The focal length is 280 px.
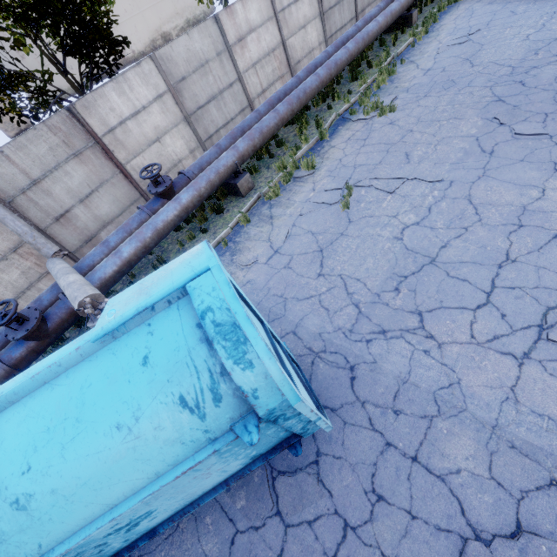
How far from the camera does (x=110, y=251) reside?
285 inches

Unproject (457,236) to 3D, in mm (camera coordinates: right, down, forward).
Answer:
(3301, -779, 5141)

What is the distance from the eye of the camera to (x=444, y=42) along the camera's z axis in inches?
420

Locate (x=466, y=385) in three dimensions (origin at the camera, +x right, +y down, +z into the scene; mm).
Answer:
(2478, 1420, 3680)

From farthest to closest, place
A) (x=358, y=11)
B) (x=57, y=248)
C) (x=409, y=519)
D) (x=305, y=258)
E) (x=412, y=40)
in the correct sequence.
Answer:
(x=358, y=11), (x=412, y=40), (x=57, y=248), (x=305, y=258), (x=409, y=519)

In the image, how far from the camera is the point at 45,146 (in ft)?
23.8

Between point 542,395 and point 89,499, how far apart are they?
4.85 m

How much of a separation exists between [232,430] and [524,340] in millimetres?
3993

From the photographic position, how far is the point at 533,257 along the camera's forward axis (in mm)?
4418

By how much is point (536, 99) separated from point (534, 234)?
460 cm

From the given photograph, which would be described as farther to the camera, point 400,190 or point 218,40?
point 218,40

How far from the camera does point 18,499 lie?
2.21 metres

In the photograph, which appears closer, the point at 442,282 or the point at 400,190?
the point at 442,282

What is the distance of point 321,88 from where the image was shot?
981 centimetres

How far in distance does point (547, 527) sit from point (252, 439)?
311cm

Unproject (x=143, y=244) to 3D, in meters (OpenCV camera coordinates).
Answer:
(-3.33, -0.82, 6.84)

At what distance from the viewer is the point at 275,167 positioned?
9.20m

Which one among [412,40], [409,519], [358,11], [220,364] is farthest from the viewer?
[358,11]

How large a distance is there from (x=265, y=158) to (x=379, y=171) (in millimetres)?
4333

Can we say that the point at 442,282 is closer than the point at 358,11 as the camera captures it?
Yes

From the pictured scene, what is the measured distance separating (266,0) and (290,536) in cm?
1536

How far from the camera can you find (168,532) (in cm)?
380

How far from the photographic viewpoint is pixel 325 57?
10.8 meters
